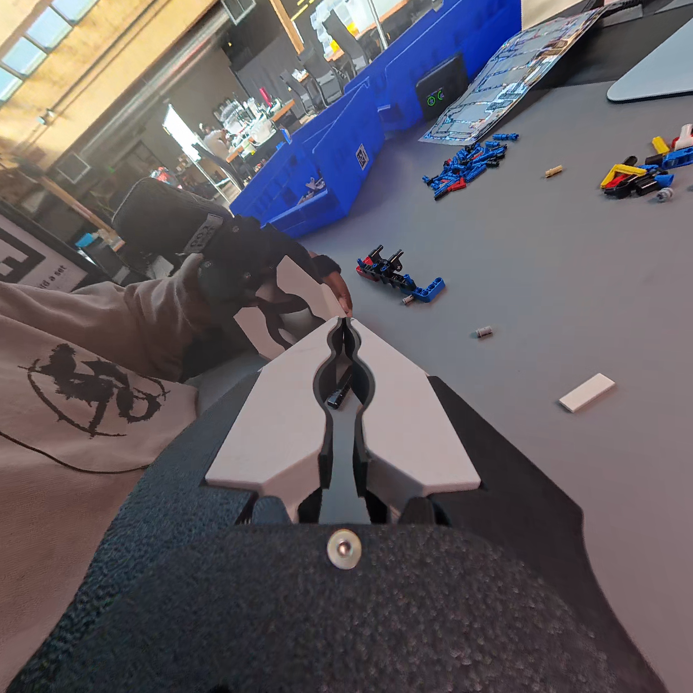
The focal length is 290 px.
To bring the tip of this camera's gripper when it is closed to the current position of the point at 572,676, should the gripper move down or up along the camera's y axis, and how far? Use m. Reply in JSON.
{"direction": "down", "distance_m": 0.057}

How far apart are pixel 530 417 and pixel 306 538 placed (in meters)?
0.150

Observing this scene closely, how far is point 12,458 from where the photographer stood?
0.191m

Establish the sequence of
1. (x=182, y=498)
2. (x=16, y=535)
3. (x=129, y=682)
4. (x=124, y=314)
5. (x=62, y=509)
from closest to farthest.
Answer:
(x=129, y=682) < (x=182, y=498) < (x=16, y=535) < (x=62, y=509) < (x=124, y=314)

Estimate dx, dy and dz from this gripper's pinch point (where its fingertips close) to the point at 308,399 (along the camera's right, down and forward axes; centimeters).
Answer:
(-1.1, 3.0, -6.7)

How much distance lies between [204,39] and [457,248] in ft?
24.398

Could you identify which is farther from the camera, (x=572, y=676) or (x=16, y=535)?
(x=16, y=535)

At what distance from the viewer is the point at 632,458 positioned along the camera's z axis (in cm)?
12.6

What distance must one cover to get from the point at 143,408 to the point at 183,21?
24.809 feet

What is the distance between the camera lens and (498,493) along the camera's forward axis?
6.2 cm

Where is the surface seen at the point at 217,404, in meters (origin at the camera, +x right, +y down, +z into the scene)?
(-0.037, 0.017, 0.084)

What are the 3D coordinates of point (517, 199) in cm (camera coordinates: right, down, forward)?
(15.7, -13.5, 26.7)

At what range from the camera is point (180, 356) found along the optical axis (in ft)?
1.367

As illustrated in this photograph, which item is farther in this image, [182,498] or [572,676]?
[182,498]

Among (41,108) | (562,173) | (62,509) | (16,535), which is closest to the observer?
(16,535)

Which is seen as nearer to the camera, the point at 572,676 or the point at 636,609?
the point at 572,676

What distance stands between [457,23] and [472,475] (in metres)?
0.722

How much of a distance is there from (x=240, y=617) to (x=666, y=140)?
1.184 ft

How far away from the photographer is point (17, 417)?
0.213 meters

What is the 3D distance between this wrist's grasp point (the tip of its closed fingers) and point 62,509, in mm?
223

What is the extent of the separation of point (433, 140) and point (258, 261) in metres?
0.393

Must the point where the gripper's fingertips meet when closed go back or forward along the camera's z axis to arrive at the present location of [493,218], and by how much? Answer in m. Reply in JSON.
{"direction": "forward", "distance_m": 0.117}

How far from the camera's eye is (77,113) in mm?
4890

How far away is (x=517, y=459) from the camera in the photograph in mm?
69

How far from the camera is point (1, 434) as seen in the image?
20.0cm

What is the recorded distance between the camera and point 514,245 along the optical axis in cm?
23.6

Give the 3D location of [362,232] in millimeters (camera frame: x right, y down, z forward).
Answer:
(22, -159, 405)
